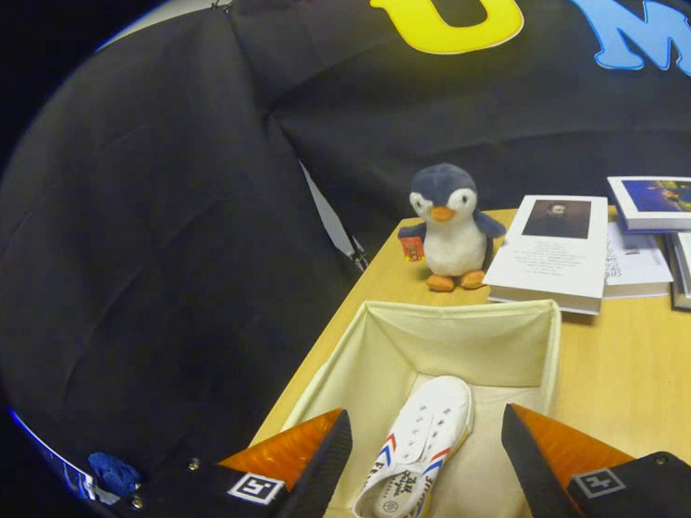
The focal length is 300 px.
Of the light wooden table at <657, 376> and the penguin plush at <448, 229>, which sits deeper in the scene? The penguin plush is deeper.
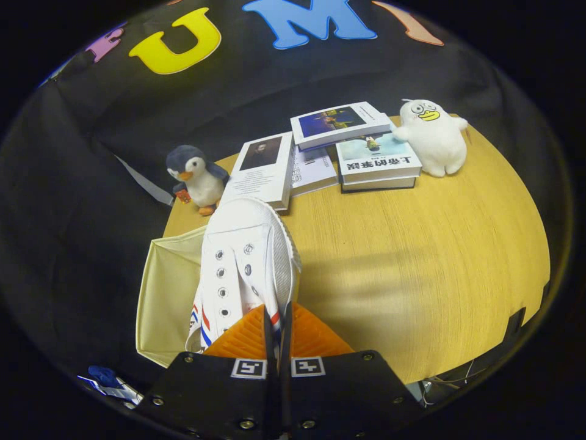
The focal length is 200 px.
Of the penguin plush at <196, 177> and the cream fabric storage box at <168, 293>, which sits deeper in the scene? The penguin plush is deeper.
